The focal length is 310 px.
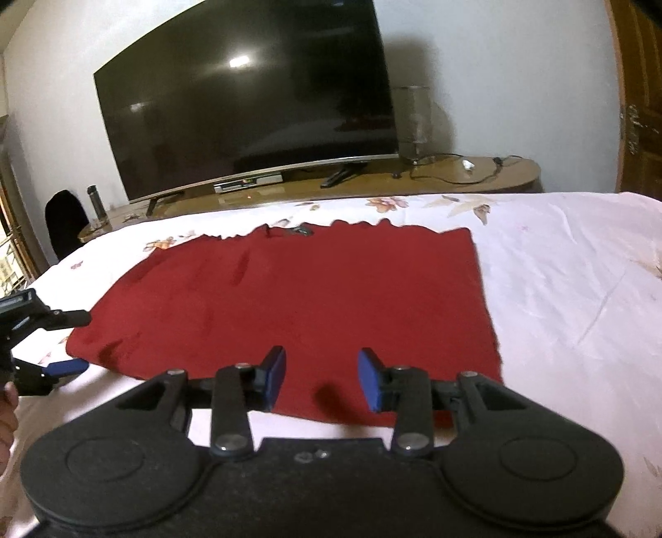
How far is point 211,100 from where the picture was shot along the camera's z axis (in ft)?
2.721

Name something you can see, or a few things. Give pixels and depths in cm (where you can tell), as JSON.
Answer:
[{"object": "white flowered bed sheet", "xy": [559, 289], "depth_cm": 23.3}, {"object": "red cloth", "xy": [297, 298], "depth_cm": 28.3}, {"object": "wooden door", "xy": [640, 102]}, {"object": "big dark TV", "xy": [248, 116], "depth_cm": 85.2}, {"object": "glass vase", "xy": [413, 119]}, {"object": "low wooden stand", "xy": [455, 177], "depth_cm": 79.4}]

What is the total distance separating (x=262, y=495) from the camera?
0.042 metres

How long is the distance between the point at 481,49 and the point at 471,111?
0.870 feet

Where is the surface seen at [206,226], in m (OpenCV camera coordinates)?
(-0.222, -0.103, 0.517)

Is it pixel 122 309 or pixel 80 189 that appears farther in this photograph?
pixel 80 189

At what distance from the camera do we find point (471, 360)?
0.186 meters

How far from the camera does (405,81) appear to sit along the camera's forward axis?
2.976 ft

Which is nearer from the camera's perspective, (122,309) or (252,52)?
(122,309)

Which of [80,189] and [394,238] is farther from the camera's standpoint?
[80,189]

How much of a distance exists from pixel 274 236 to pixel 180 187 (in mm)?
866

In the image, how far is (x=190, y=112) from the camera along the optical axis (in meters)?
0.862

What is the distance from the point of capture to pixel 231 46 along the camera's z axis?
70.7 centimetres

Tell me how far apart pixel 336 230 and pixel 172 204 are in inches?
39.44

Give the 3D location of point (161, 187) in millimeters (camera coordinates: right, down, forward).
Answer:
(-677, -389, 1066)

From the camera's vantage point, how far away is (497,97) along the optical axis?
85.1 centimetres

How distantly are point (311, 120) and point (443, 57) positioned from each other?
56.1 centimetres

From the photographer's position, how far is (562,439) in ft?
0.155
